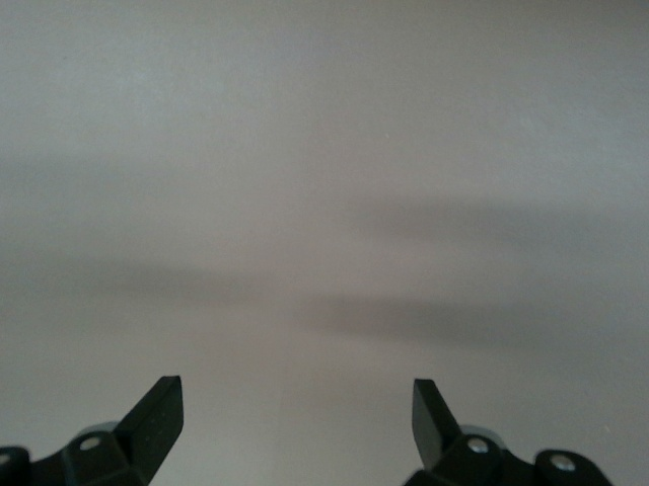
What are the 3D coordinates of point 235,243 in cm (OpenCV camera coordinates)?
(-7.6, -0.1, 32.8)

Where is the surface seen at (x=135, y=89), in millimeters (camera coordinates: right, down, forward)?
(-148, -120, 300)

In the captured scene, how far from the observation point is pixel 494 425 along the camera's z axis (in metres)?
0.362

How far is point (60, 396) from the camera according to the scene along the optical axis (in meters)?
0.366

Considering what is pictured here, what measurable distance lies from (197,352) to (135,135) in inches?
7.59

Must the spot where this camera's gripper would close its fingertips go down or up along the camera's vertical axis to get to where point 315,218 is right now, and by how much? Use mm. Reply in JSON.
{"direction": "up", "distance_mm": 81}

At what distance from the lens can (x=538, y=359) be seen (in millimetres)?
346

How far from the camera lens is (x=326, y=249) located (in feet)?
1.073

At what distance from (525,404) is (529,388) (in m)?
0.017

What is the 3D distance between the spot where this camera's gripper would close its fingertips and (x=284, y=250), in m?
0.175

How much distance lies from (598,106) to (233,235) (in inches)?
11.88

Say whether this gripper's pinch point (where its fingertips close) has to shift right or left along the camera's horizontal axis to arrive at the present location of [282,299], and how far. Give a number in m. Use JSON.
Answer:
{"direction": "left", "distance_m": 0.028}

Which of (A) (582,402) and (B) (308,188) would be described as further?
(A) (582,402)

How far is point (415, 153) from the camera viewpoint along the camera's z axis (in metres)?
0.307

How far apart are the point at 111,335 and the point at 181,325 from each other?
6.6 centimetres

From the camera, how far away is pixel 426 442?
128mm

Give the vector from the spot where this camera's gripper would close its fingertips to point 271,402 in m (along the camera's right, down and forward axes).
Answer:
(-0.041, 0.087, 0.198)

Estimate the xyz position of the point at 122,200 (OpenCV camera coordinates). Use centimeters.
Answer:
(-16.9, -3.6, 32.1)

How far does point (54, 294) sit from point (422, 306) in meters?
0.322

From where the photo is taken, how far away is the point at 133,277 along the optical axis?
33.7 centimetres

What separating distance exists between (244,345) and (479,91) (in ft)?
0.933

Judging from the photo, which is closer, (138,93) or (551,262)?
(138,93)

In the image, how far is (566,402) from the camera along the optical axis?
355 mm

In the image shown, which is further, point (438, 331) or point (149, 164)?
point (438, 331)

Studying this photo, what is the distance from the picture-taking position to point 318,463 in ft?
1.235
